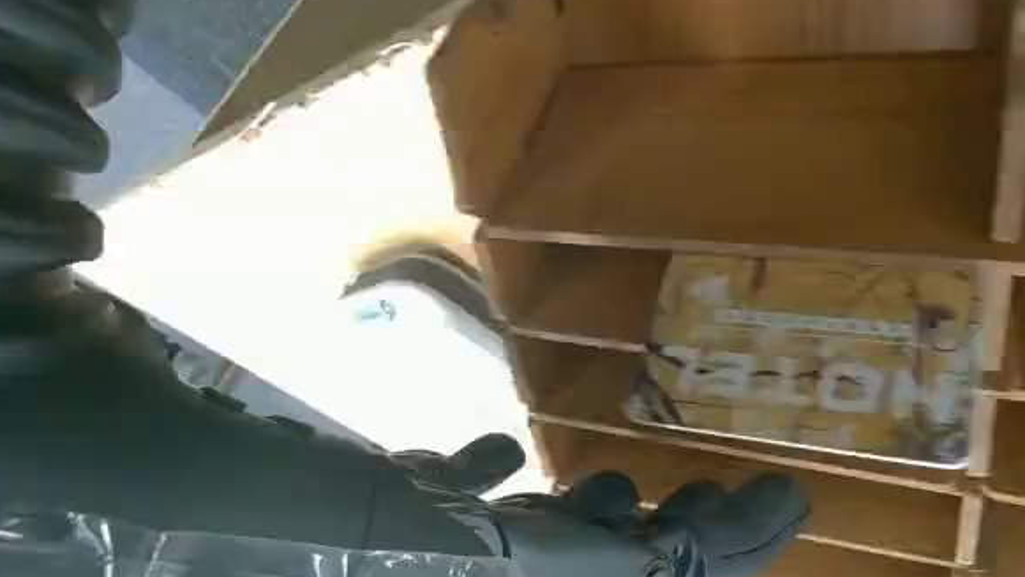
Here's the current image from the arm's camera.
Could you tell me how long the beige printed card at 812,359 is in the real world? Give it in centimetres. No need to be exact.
5 cm.
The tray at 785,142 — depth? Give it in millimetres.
152 mm.
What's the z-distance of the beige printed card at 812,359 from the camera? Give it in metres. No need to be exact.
0.12 m.
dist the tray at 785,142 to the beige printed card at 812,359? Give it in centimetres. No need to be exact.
5 cm.
